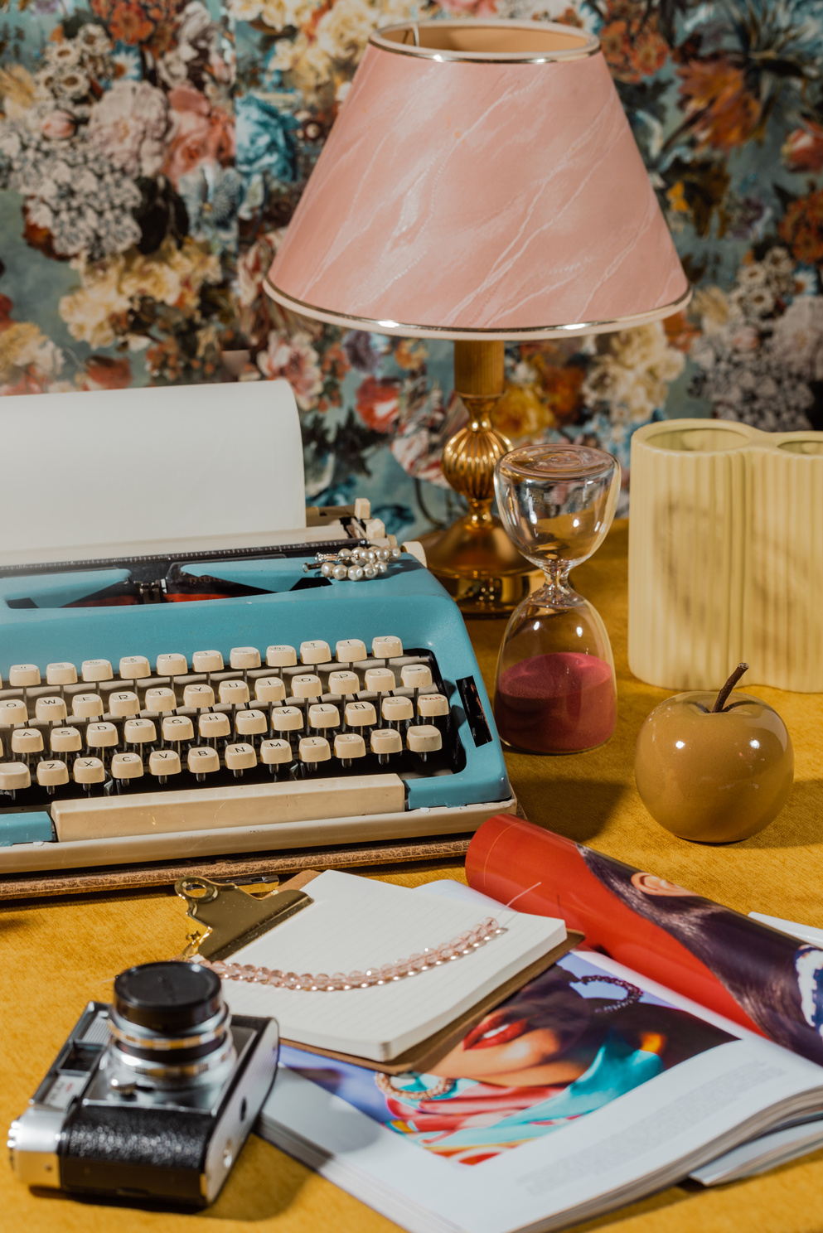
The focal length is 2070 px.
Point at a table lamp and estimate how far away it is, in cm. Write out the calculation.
Location: (479, 232)
Opposite edges: (474, 611), (484, 20)
Size in the image = sqrt((484 - 474)^2 + (611 - 20)^2) = 591 px
Actual size ≈ 35.9 cm
Depth = focal length * actual size / size in the image = 2070 * 35.9 / 591 = 125.7 cm
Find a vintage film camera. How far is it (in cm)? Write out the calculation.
Location: (149, 1093)
Opposite edges: (28, 1184), (248, 1016)
Size in the image = sqrt((248 - 28)^2 + (1184 - 1016)^2) = 277 px
Actual size ≈ 11.5 cm
Depth = focal length * actual size / size in the image = 2070 * 11.5 / 277 = 85.9 cm
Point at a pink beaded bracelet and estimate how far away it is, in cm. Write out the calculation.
Location: (369, 973)
Opposite edges: (189, 960), (505, 931)
Size in the image = sqrt((505 - 189)^2 + (960 - 931)^2) = 317 px
Actual size ≈ 15.0 cm
Depth = focal length * actual size / size in the image = 2070 * 15.0 / 317 = 97.9 cm
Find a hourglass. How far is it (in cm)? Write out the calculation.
Location: (554, 613)
Opposite edges: (554, 751), (557, 445)
Size in the image = sqrt((557 - 554)^2 + (751 - 445)^2) = 306 px
Actual size ≈ 18.2 cm
Depth = focal length * actual size / size in the image = 2070 * 18.2 / 306 = 123.1 cm
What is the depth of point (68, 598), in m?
1.201
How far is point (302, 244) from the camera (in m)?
1.318
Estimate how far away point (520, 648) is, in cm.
123.4
